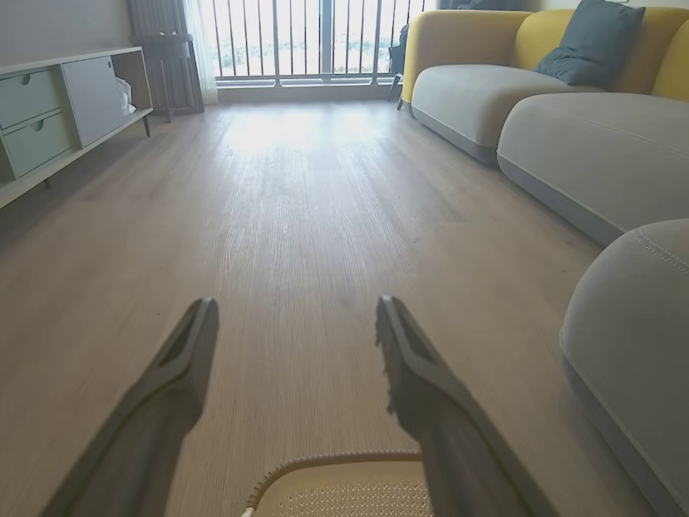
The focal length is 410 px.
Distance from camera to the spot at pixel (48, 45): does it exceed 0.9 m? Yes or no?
Yes.
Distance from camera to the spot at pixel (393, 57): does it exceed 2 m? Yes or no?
Yes.
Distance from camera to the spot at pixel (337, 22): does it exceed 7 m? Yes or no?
No.
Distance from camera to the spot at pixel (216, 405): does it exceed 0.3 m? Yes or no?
Yes.
